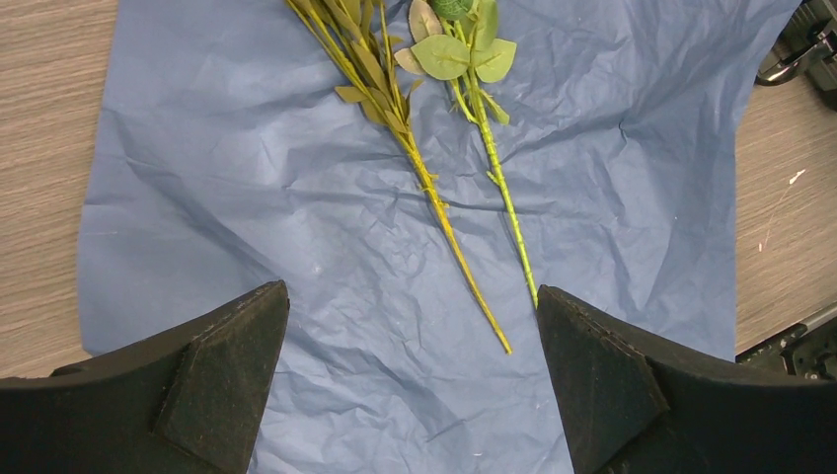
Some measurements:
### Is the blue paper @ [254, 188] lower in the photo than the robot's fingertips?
no

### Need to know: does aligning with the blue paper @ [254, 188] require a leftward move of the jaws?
yes

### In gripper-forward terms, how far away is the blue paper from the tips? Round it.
14 cm

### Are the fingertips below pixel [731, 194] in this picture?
yes

